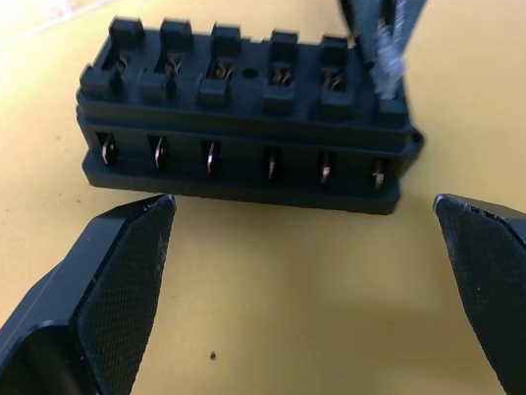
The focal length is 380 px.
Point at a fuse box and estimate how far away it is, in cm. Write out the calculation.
Pixel: (250, 123)
Edges: (242, 200), (258, 40)
Size in pixels = √((258 − 242)² + (200 − 40)²) = 161 px
Actual size ≈ 4.6 cm
Depth = focal length × actual size / size in pixels = 380 × 4.6 / 161 = 10.9 cm
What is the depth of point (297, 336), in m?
0.10
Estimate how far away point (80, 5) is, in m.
0.17
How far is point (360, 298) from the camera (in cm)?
10.0
